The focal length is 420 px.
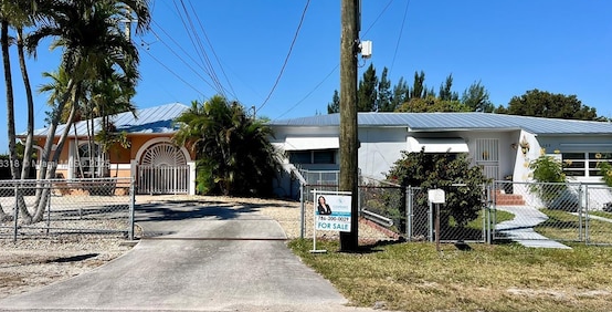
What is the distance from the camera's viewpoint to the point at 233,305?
16.9ft

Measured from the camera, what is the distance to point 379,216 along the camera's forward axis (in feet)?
34.8

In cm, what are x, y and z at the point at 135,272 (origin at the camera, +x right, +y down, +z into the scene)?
(-274, 187, 680)

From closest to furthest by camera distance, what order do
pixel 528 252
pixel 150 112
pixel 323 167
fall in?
1. pixel 528 252
2. pixel 323 167
3. pixel 150 112

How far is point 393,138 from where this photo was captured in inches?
741

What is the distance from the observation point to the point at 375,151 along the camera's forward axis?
1877 centimetres

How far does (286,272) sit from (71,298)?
9.86 feet

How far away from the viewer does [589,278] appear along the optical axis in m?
6.36

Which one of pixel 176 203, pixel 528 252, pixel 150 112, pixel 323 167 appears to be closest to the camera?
pixel 528 252

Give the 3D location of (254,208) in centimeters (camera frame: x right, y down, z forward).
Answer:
(-180, 185, 1477)

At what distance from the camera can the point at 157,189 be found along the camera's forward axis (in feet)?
64.9

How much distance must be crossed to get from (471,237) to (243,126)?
11496 mm

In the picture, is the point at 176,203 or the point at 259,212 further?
the point at 176,203

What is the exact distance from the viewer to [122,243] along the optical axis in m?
8.94

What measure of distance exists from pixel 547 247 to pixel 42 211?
12.4 meters

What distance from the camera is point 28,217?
11374mm

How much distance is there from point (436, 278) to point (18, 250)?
8.13 m

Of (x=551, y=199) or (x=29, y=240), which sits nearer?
(x=29, y=240)

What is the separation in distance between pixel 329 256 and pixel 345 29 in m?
4.44

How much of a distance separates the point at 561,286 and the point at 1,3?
12890 mm

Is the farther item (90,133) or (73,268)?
(90,133)

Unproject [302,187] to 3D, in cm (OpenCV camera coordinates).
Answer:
(-8, 66, 870)

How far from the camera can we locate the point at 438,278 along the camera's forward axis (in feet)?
20.7
